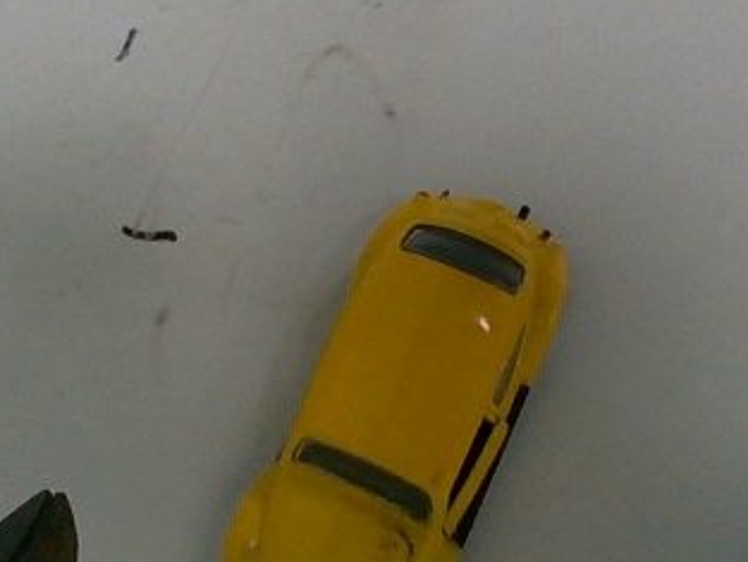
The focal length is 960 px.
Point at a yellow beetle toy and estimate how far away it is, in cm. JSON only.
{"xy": [405, 424], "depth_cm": 17.4}
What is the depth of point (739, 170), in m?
0.214
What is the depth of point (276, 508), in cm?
18.1
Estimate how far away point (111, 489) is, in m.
0.219
